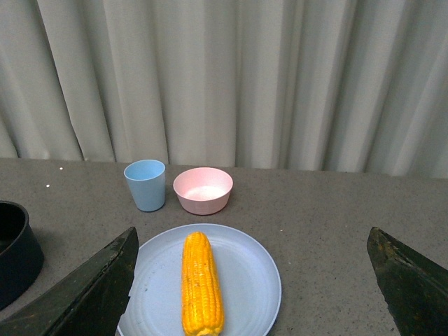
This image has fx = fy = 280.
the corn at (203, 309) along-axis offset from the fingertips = 12.4 cm
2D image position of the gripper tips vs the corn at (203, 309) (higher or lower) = Higher
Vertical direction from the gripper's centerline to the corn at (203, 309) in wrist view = Down
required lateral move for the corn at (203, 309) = Left
